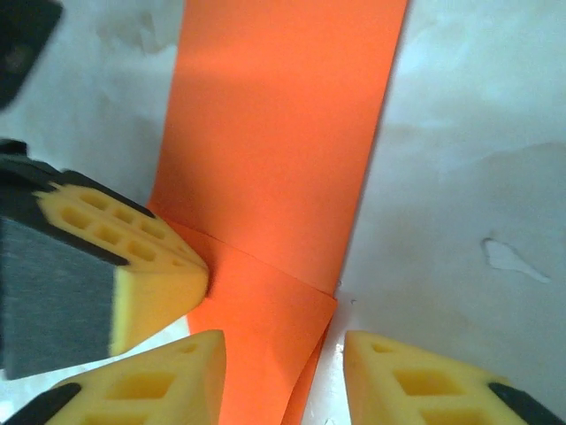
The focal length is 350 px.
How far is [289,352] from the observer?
0.402 feet

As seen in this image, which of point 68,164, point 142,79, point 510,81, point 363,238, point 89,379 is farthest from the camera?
point 68,164

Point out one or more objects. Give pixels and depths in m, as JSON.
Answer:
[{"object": "long strip", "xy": [283, 124], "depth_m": 0.124}]

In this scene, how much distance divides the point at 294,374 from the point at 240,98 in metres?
0.103

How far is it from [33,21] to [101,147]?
0.276 feet

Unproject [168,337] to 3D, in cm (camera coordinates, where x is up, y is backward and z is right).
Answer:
(-5.5, -15.8, -5.2)

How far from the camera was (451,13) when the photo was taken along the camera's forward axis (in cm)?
9.5

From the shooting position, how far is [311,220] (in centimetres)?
11.9

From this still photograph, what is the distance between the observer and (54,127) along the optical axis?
21.0 cm

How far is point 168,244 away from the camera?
0.444 feet

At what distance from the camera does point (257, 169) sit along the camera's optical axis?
13.0 cm

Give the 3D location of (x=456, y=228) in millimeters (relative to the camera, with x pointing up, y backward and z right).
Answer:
(-3, -95, 48)

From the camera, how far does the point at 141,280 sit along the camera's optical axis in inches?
4.33

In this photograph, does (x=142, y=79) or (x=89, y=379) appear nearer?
(x=89, y=379)

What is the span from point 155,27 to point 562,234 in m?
0.174

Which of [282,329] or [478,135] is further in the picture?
[282,329]

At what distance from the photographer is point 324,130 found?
4.55 inches
